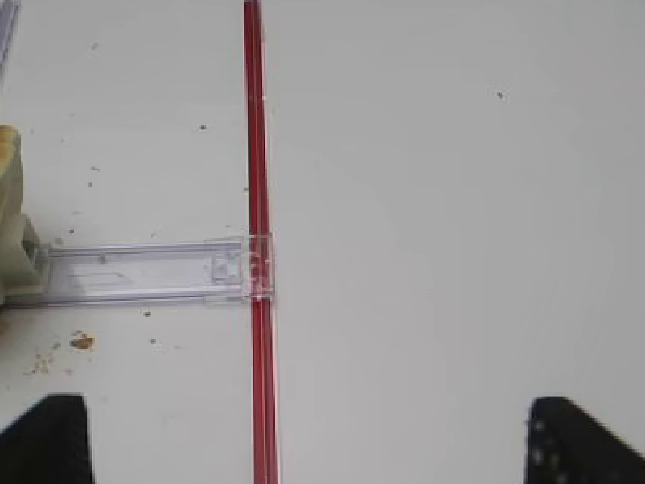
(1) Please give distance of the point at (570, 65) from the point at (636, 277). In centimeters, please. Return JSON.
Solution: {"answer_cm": 14.4}
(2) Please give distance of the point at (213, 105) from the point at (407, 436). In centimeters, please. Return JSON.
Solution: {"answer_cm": 20.9}
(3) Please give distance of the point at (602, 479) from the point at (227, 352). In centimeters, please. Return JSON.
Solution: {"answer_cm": 25.8}
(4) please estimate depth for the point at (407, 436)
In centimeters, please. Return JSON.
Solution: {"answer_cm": 32.0}
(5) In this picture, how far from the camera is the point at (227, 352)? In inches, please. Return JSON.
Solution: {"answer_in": 13.3}
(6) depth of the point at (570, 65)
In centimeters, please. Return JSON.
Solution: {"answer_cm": 45.1}
